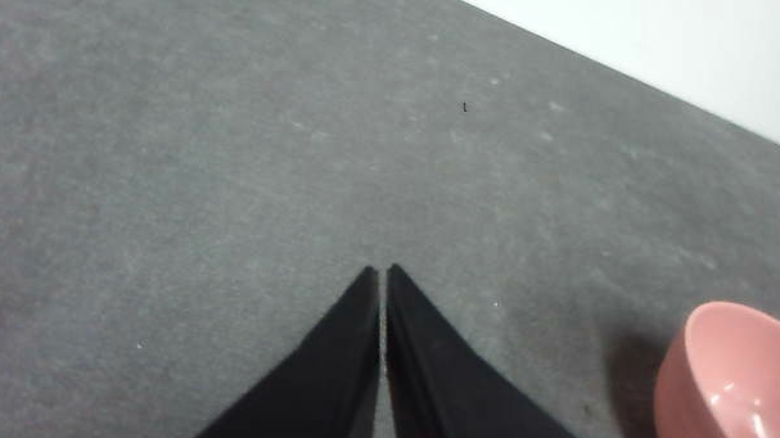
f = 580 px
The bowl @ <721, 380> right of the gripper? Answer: Yes.
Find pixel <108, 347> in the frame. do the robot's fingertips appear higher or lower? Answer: Higher.
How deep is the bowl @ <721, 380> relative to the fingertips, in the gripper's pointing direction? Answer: Roughly 0.127 meters.
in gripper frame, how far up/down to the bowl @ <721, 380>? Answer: Down by 0.142 meters.
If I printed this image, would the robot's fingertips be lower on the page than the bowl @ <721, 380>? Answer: No.
